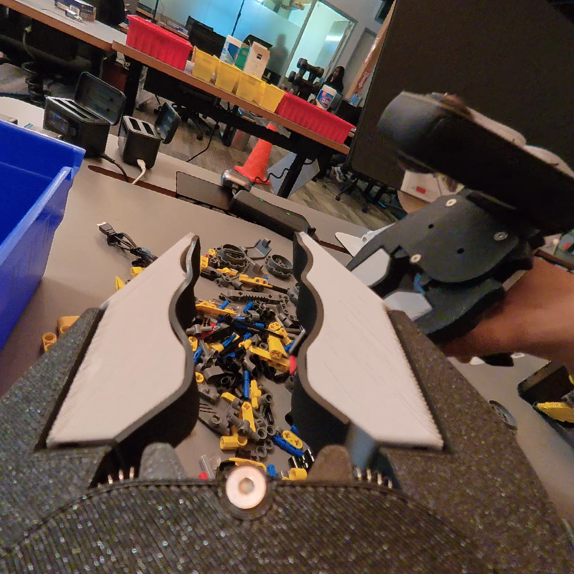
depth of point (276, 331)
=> roughly 318 millimetres
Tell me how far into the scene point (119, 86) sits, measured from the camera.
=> roughly 2584 millimetres
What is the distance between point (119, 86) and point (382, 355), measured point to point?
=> roughly 3334 millimetres
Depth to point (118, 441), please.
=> roughly 60 millimetres
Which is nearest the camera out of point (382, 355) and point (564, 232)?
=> point (382, 355)
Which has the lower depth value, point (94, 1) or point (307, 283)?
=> point (307, 283)
